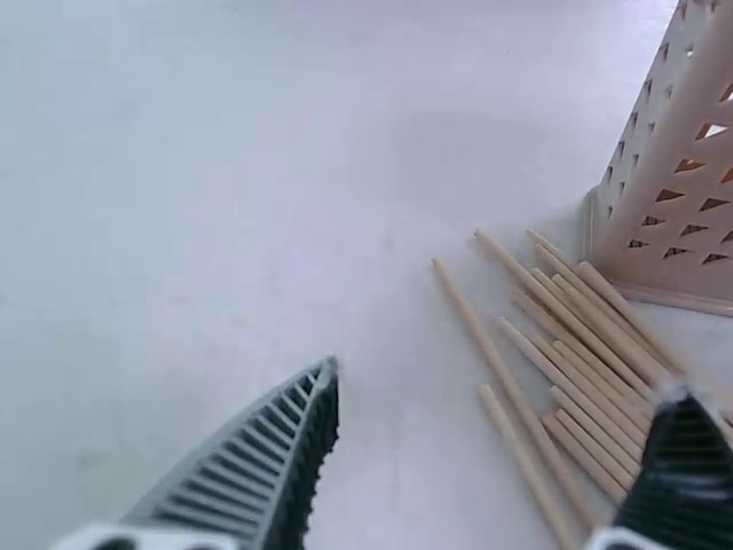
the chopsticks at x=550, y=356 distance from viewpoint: 21.4 centimeters
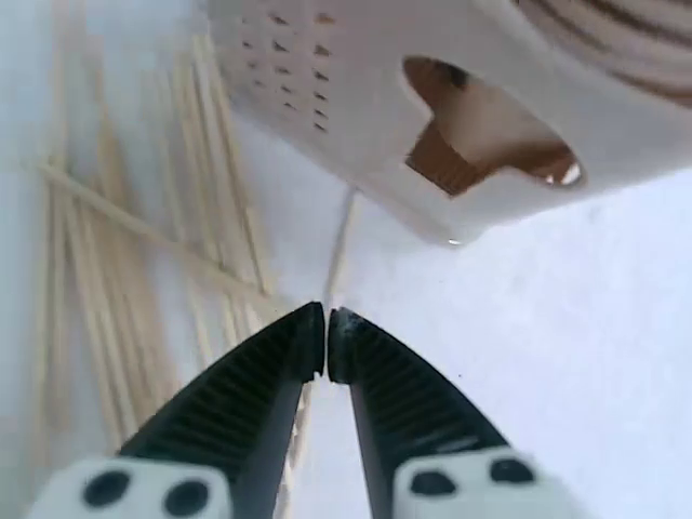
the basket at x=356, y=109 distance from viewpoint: 15.2 centimeters
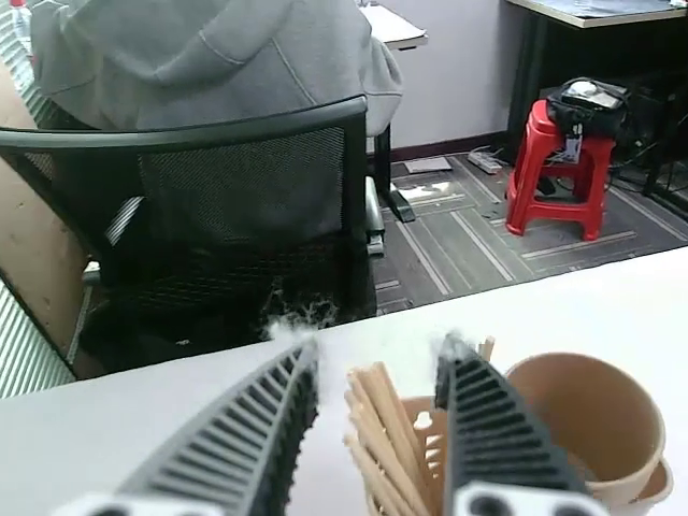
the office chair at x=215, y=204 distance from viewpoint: 69.4 centimeters
